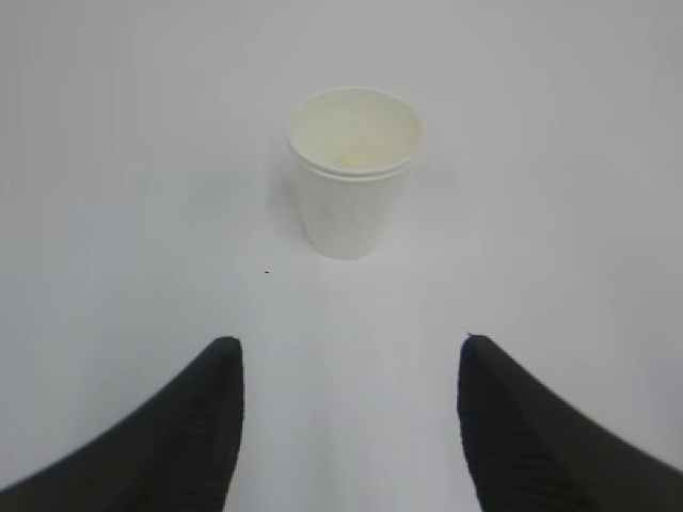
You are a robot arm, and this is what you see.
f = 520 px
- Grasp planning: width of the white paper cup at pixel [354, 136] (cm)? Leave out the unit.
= 6.4
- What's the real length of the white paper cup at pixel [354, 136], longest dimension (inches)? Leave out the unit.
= 3.9
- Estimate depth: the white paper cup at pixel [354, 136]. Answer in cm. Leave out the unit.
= 32.0
